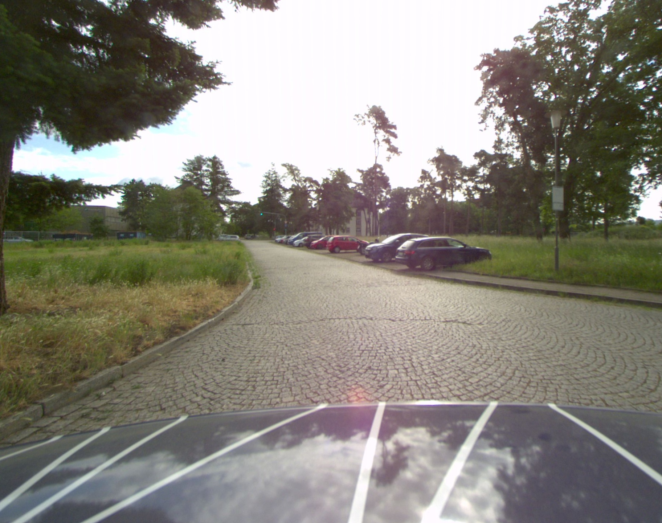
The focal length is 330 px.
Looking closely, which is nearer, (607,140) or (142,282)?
(142,282)

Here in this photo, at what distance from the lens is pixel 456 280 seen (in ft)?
37.0

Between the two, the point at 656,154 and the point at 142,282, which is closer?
the point at 142,282

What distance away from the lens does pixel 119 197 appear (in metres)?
6.47

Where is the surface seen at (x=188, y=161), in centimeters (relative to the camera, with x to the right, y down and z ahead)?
(-3254, -2388, 8287)

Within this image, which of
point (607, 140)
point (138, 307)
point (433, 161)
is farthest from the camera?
point (433, 161)

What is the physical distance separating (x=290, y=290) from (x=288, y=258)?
12227mm

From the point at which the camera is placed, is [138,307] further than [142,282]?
No

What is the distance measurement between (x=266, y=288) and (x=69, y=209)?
5.63 m

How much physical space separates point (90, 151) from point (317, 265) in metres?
13.1

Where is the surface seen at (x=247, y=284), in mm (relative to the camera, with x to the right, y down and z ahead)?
(-2481, 695, 11020)

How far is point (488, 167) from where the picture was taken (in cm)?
6396

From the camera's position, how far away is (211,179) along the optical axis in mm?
83675

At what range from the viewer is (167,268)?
510 inches

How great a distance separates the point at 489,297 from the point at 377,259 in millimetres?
10329

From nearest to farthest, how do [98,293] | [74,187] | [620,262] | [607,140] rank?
[74,187], [98,293], [620,262], [607,140]

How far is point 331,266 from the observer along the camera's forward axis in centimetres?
1678

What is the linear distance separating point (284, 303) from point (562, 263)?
8810mm

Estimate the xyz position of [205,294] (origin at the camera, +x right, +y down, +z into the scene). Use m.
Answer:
(-2.84, 0.73, 8.43)

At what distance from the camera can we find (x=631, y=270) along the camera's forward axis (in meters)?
8.22

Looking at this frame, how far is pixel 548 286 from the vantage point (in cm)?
914

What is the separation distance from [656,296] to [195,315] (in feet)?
34.9

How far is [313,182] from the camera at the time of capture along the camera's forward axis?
7064 centimetres
